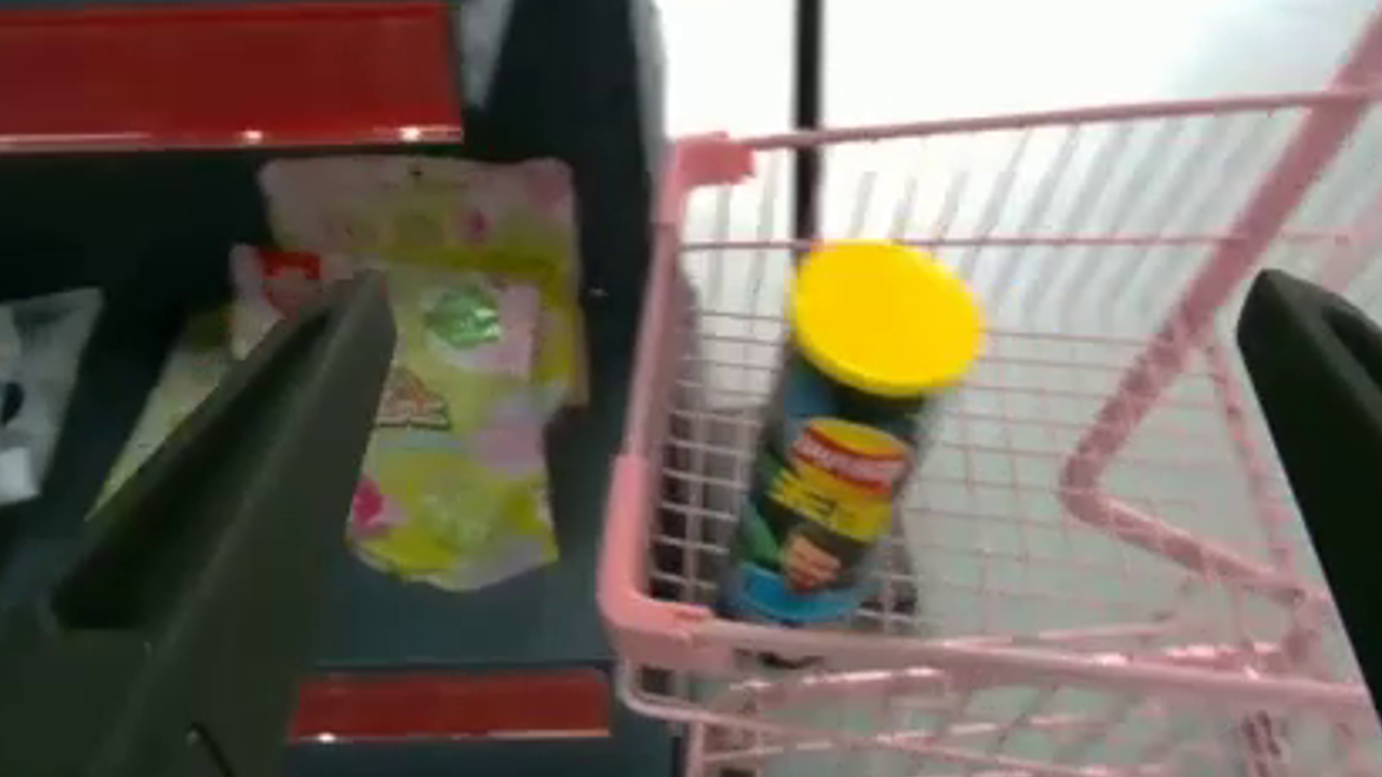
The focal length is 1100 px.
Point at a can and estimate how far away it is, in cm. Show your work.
Location: (882, 311)
Edges: (764, 418), (915, 454)
Size in pixels = √((915 - 764)² + (454 - 418)²) = 155 px
Physical size ≈ 5.6 cm
Distance = focal length × physical size / size in pixels = 1100 × 5.6 / 155 = 39.7 cm
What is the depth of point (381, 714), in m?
0.64
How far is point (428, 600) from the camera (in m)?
0.65
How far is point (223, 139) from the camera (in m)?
0.33
